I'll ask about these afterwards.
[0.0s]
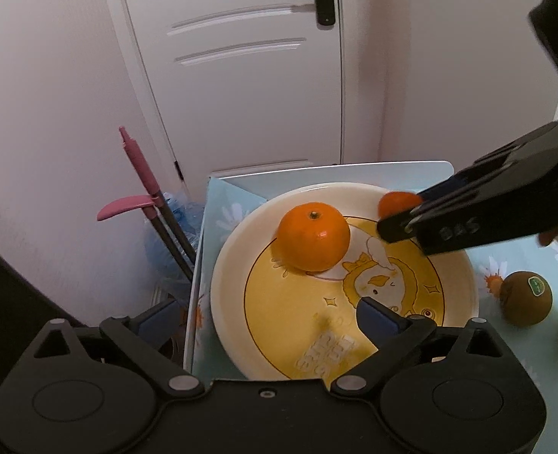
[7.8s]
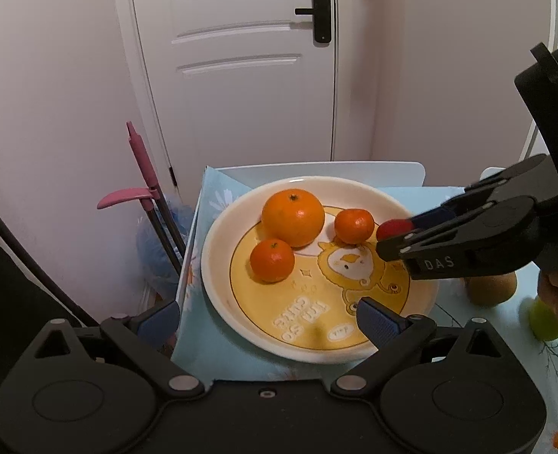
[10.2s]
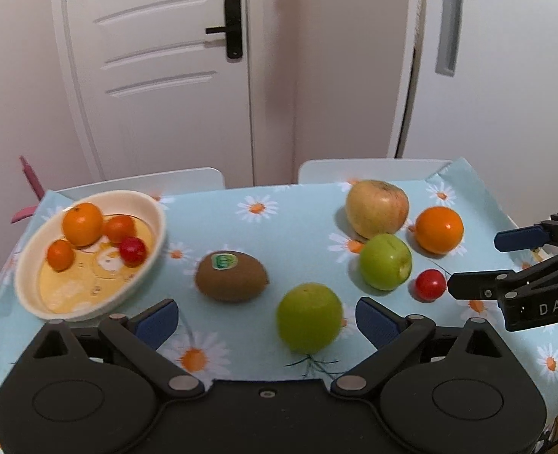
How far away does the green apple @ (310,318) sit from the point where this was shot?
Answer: about 19.2 cm
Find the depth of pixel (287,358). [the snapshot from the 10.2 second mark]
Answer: about 21.2 cm
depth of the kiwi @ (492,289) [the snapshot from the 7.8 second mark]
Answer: about 19.4 cm
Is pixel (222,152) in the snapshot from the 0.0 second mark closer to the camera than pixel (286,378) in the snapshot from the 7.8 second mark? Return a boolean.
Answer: false
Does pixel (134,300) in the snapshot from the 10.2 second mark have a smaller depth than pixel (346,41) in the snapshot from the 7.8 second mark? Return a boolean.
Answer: true
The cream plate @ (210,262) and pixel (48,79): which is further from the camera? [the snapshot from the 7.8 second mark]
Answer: pixel (48,79)
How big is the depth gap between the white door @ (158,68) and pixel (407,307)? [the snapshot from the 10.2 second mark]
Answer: about 70.7 cm
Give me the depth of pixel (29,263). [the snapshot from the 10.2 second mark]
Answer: about 24.0 cm
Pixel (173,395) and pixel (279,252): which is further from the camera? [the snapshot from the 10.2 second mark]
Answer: pixel (279,252)
